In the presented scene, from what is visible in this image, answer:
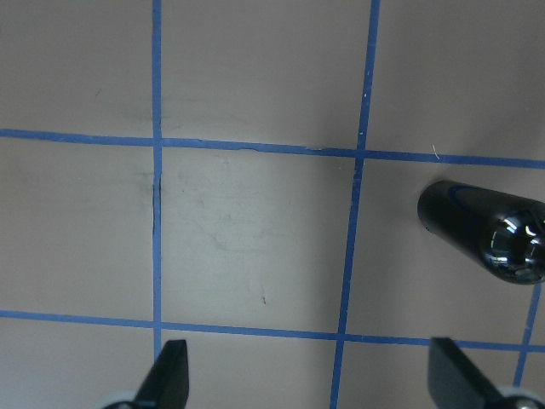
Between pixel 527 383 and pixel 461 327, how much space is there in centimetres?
12.6

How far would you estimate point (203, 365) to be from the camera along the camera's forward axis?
528 mm

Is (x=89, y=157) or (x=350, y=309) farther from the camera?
(x=350, y=309)

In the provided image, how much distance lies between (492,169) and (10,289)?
24.52 inches

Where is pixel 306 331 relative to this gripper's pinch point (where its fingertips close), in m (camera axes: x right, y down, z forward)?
(0.027, 0.109, 0.354)

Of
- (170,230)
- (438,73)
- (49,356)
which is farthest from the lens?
(49,356)

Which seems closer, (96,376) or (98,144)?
(98,144)

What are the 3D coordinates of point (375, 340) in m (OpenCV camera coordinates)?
(0.129, 0.179, 0.515)

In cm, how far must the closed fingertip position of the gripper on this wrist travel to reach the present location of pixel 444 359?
5.3

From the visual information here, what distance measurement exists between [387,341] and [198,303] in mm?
250

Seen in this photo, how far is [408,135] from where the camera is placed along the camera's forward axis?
0.460 m

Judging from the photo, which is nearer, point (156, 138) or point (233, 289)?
point (156, 138)

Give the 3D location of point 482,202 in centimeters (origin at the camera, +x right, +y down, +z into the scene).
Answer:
(18.7, -0.1, 35.6)

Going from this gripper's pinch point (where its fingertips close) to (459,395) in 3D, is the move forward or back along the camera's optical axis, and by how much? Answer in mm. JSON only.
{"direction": "back", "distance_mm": 39}

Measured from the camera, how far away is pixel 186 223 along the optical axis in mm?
488

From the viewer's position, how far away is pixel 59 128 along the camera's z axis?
46.7 centimetres

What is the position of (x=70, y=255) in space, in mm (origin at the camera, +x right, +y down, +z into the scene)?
(-262, 65, 500)

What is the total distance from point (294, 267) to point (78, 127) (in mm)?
310

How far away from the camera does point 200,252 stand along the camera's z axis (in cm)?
49.5

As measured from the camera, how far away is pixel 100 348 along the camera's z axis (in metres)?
0.526

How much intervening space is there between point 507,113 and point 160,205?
0.424 metres

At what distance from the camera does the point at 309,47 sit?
44.2cm

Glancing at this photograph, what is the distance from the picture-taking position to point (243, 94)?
0.454 meters

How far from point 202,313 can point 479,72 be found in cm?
44.3

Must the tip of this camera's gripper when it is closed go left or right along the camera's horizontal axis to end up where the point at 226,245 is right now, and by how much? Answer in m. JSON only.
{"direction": "left", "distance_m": 0.075}

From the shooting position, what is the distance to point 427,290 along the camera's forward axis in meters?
0.499

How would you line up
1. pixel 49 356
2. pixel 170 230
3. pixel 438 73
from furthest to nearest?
pixel 49 356 → pixel 170 230 → pixel 438 73
